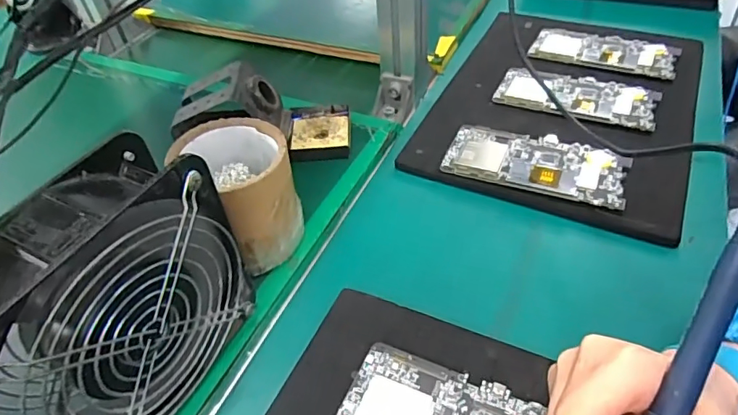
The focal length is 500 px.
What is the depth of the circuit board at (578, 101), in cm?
52.2
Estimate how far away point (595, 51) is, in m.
0.577
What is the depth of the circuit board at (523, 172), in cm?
45.3
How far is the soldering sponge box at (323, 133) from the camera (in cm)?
49.9
